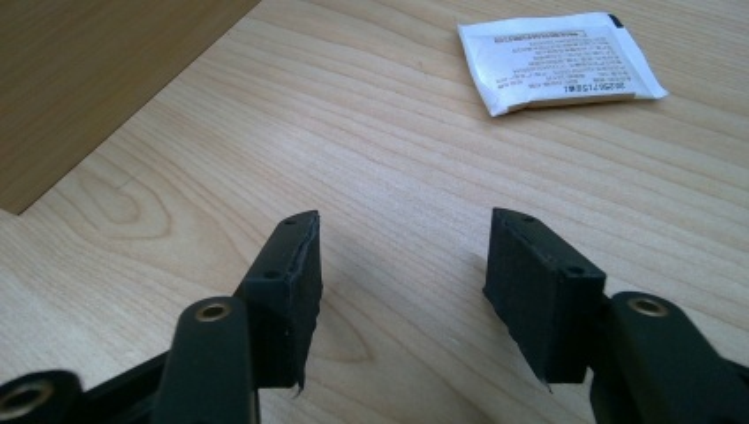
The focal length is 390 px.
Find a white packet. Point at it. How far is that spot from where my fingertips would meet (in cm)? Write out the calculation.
Where the fingertips would meet: pixel (404, 234), depth ≈ 11.2 cm
White packet: pixel (557, 60), depth ≈ 13.6 cm
Forward = object depth - fingertip depth = 13.6 - 11.2 = 2.4 cm
Right of the fingertips ≈ 5.6 cm
Down from the fingertips ≈ -6.0 cm
Distance = sqrt(forward^2 + right^2 + down^2) = sqrt(2.4^2 + 5.6^2 + (-6.0)^2) = 8.6 cm
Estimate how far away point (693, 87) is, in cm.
13.5
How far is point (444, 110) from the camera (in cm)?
13.9
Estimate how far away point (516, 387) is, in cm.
9.6
